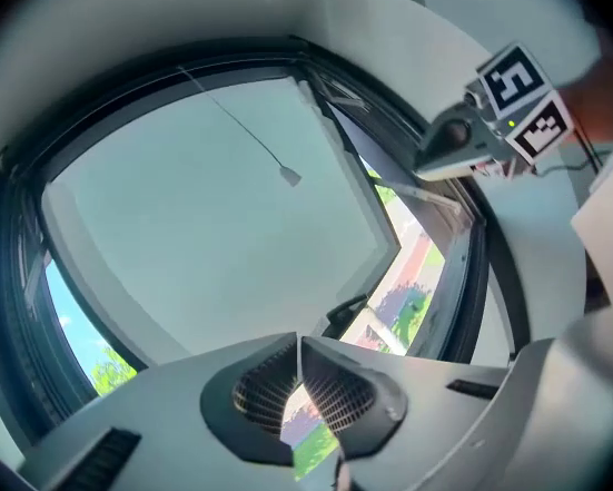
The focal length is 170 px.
Figure out whether the spot at 205,272 or the spot at 295,174 is nearer the camera. spot at 205,272
Out of the spot at 300,280 and the spot at 363,157, which is closer in? spot at 300,280
Using depth, how far is the spot at 148,228 from the spot at 300,280 in centimeters? Leave out the unit. 36.2
distance from the spot at 295,174 to the spot at 443,214 in centimeters? Leave out the unit. 48.3
